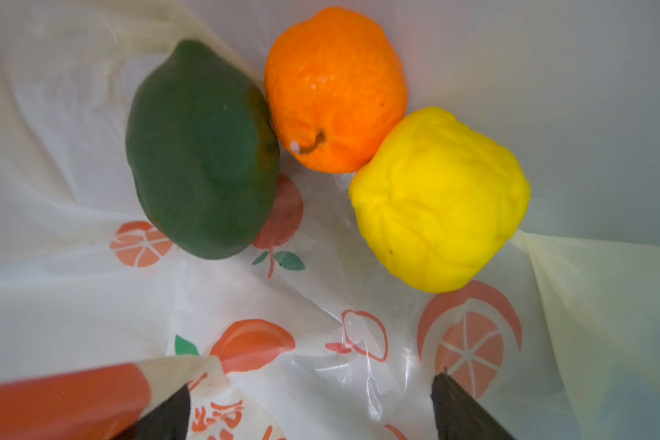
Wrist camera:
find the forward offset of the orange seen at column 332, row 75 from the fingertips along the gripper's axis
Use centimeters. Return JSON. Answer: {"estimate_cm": 6.3}
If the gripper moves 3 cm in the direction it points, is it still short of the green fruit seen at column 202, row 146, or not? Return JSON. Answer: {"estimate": true}
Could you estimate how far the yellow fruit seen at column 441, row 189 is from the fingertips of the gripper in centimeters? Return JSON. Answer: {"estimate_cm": 8.2}
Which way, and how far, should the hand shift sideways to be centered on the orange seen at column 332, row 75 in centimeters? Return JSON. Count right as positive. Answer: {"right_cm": 0.9}
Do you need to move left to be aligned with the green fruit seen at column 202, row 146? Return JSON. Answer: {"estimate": true}
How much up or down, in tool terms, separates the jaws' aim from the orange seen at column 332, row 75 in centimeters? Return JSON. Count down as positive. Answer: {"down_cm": -9.0}
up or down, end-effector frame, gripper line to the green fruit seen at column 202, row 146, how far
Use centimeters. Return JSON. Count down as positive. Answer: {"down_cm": -6.5}
